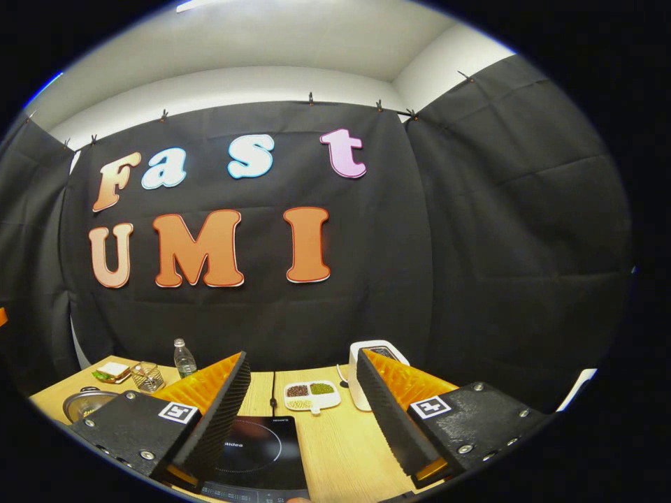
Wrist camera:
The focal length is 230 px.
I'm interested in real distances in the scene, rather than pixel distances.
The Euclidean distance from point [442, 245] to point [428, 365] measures 654 mm.
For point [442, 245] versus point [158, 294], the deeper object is point [442, 245].
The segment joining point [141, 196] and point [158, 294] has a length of 496 mm.
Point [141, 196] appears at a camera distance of 665 mm.
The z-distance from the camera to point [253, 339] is 761 mm.
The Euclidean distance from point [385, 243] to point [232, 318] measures 706 mm.
